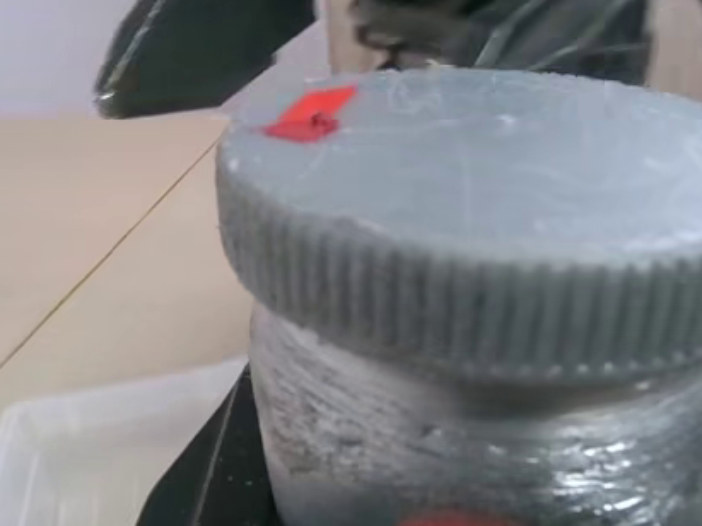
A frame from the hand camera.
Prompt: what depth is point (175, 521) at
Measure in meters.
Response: 0.061 m.

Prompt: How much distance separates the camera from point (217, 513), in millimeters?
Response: 61 mm.

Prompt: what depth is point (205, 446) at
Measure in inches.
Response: 2.8 in.

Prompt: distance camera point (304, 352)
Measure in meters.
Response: 0.056 m.

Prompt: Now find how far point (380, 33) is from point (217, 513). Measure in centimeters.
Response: 11.6 cm.

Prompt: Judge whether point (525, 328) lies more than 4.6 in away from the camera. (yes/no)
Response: No.

